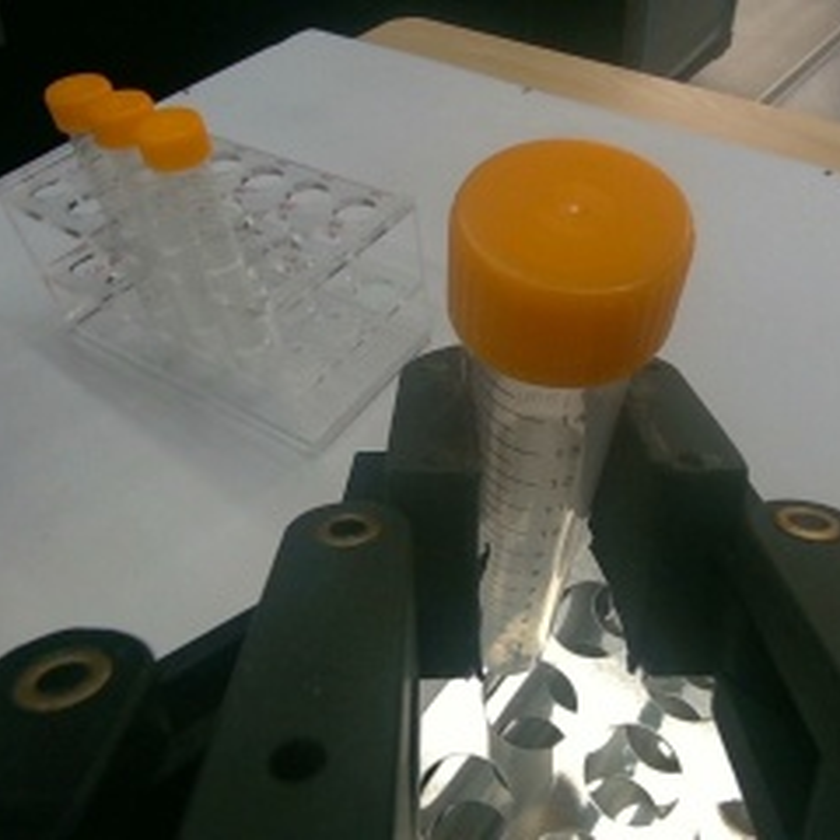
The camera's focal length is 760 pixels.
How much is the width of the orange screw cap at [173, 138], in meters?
0.020 meters
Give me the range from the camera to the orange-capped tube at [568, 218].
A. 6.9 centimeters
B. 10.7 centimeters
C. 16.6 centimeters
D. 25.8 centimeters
A
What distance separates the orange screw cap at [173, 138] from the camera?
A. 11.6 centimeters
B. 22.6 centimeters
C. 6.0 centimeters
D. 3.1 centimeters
B
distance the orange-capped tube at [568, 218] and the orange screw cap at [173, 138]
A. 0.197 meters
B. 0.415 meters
A
